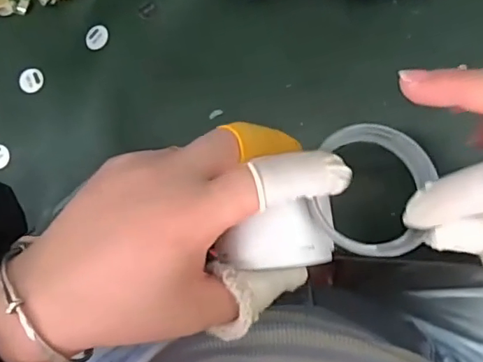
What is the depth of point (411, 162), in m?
0.23
